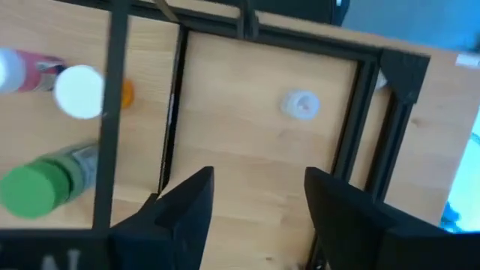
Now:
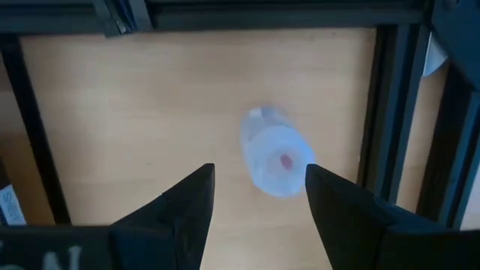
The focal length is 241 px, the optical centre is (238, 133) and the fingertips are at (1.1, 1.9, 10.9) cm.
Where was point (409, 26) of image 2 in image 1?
[370, 63]
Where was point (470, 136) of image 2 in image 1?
[396, 129]
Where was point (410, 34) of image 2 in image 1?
[370, 67]
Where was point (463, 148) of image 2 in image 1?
[392, 133]
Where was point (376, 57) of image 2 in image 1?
[355, 76]
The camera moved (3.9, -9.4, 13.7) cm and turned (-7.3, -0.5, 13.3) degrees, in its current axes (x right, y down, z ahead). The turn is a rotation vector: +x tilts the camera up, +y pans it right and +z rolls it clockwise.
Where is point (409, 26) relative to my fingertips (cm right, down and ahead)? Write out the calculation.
Same point in image 1: (370, 63)
Lens distortion: small
Without the rotation = (370, 63) rotated by (7.3, 0.5, -13.3) degrees = (356, -3)
Parallax in x = 356 - 409 = -53 px
Pixels from centre = 356 - 238 = 118 px
Depth = (focal length * move right - pixels from centre * move ahead) / parallax = (241 * 3.9 - 118 * 13.7) / (-53) = (939.9 - 1616.6) / (-53) = -676.7 / (-53) = 12.8 cm
Right of the camera ≈ 9.3 cm
Down from the camera ≈ -5.8 cm
From the fingertips = (right, down, depth) - fingertips = (9.3, -5.8, 12.8) - (1.1, 1.9, 10.9) = (8.2, -7.7, 1.9) cm
If I closed now, would that point be between the fingertips? no
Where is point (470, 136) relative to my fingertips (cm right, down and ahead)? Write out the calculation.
Same point in image 1: (396, 129)
Lens distortion: small
Without the rotation = (396, 129) rotated by (7.3, 0.5, -13.3) degrees = (393, 61)
Parallax in x = 393 - 470 = -77 px
Pixels from centre = 393 - 238 = 155 px
Depth = (focal length * move right - pixels from centre * move ahead) / parallax = (241 * 3.9 - 155 * 13.7) / (-77) = (939.9 - 2123.5) / (-77) = -1183.6 / (-77) = 15.4 cm
Right of the camera ≈ 15.1 cm
Down from the camera ≈ 0.2 cm
From the fingertips = (right, down, depth) - fingertips = (15.1, 0.2, 15.4) - (1.1, 1.9, 10.9) = (14.0, -1.7, 4.5) cm
If I closed now, would that point be between the fingertips? no
